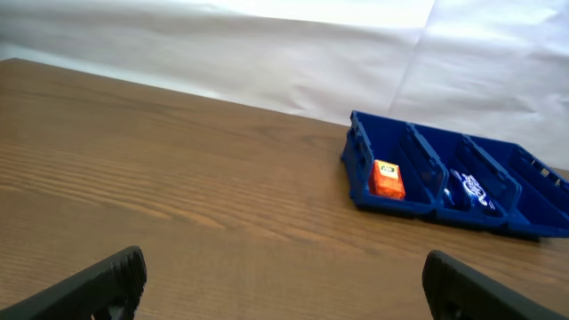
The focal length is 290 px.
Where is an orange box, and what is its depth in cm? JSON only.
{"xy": [386, 180], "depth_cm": 38.0}
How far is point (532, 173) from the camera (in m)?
0.439
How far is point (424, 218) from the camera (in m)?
0.398
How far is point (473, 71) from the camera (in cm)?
53.6
